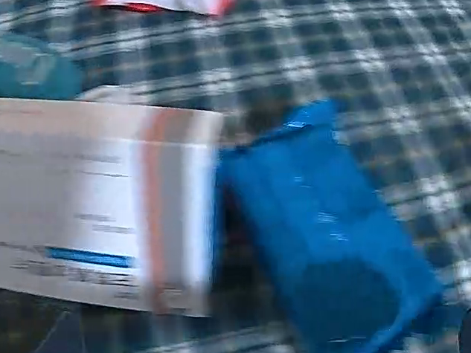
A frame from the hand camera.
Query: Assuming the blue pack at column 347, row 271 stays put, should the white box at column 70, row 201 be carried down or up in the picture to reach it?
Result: down
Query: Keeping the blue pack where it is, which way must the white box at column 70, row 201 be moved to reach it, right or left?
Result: right
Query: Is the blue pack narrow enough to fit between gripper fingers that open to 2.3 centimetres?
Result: no
